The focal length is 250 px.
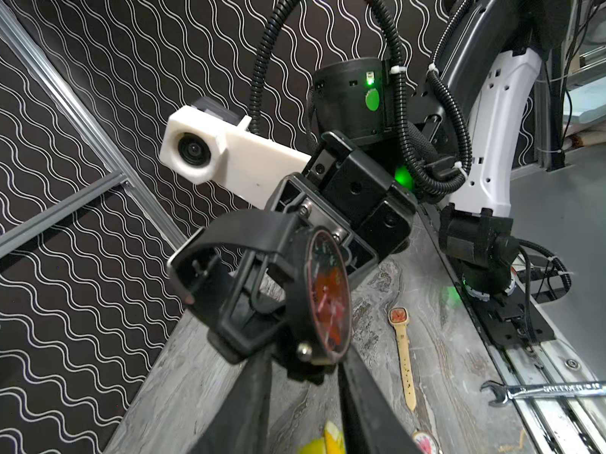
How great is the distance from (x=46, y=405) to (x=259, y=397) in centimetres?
68.2

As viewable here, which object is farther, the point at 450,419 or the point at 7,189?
the point at 7,189

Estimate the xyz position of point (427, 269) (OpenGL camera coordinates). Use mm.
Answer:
(248, -77, -505)

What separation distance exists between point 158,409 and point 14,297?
0.340 m

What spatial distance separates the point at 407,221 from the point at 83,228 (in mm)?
784

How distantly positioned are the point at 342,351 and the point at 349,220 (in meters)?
0.068

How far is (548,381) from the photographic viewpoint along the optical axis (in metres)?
0.305

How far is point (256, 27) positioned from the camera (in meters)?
0.516

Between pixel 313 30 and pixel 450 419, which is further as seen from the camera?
pixel 313 30

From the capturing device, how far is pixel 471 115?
1.057ft

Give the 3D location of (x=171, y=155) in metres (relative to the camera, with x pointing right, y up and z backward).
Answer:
(-0.075, 0.039, -0.145)

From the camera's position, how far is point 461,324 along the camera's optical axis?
1.306 feet

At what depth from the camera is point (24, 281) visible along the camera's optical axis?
517mm

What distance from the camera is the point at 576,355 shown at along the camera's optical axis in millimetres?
311

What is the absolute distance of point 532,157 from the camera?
591mm

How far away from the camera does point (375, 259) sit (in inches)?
4.96

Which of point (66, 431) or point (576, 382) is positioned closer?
point (576, 382)

